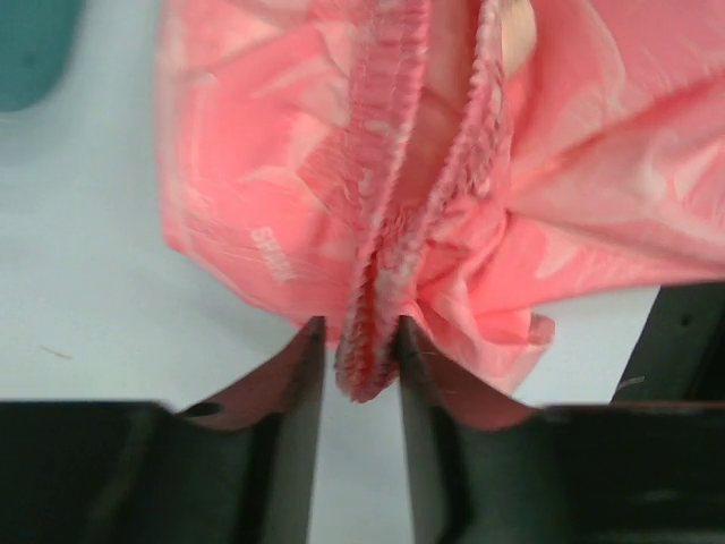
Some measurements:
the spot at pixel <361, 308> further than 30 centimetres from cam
no
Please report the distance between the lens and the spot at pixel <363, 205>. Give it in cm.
14.4 centimetres
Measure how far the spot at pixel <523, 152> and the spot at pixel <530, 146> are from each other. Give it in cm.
0.3 centimetres
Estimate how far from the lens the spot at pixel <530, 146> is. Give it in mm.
161 millimetres
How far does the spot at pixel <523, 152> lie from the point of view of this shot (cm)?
16.2 centimetres
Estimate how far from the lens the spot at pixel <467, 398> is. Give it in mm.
80 millimetres
